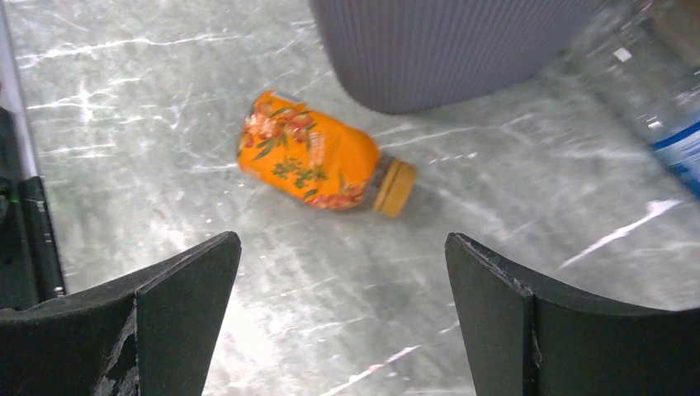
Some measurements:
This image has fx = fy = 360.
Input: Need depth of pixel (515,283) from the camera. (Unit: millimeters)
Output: ~88 mm
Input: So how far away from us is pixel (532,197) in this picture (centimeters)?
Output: ~26.3 cm
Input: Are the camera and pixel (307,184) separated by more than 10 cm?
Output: yes
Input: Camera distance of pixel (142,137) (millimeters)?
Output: ~304 mm
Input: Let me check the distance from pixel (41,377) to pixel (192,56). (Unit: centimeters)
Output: ~32.5 cm
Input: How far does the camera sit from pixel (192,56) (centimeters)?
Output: ~32.6 cm
